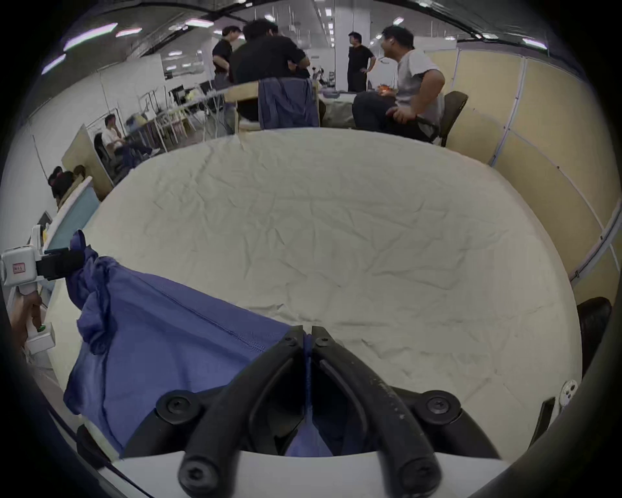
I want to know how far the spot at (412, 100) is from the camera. 0.665 m
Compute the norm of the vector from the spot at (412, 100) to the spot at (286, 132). 0.715 m
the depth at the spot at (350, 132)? 0.621 m
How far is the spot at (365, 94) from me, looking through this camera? 0.859 m
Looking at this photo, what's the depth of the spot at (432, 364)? 0.168 m
